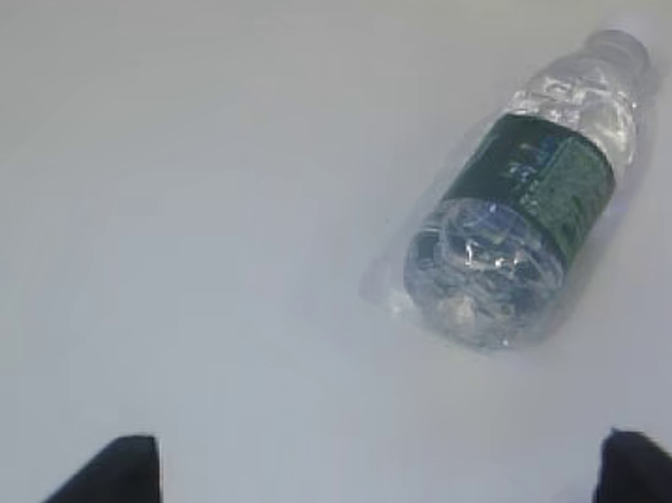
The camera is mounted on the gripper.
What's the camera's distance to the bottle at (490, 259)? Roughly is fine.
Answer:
Around 0.35 m.
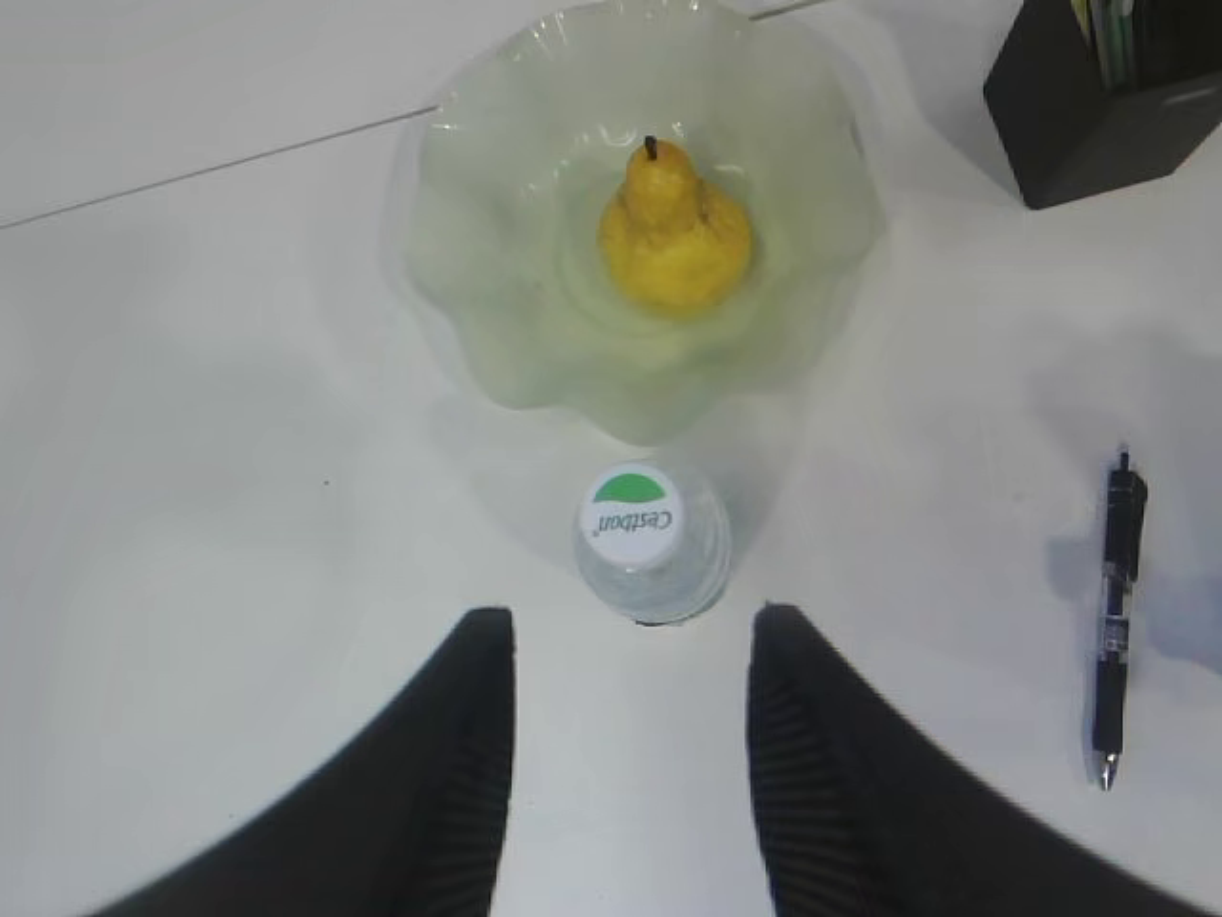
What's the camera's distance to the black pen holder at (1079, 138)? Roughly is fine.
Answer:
Around 0.40 m.
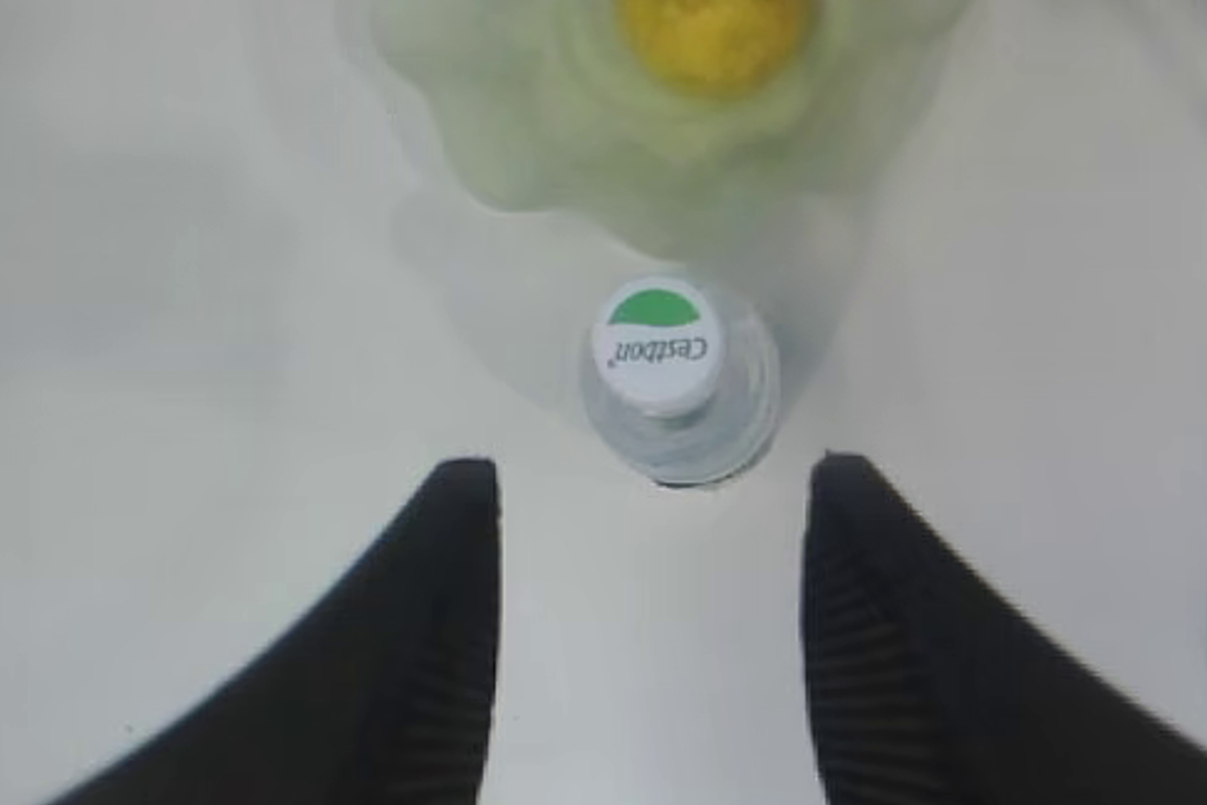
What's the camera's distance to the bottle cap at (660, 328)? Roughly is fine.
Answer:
Around 0.29 m.
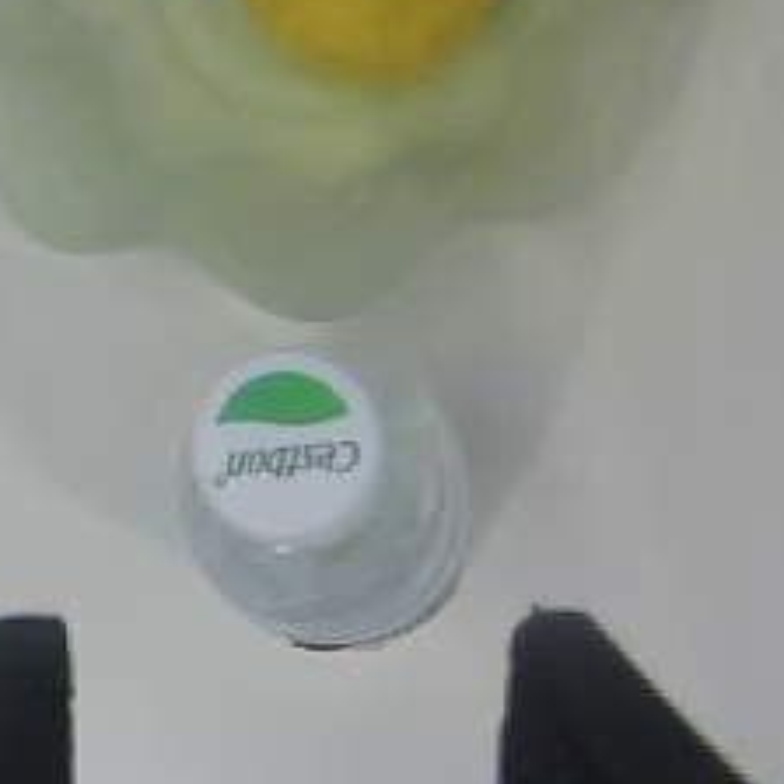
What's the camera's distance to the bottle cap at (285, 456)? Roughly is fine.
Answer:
Around 0.28 m.
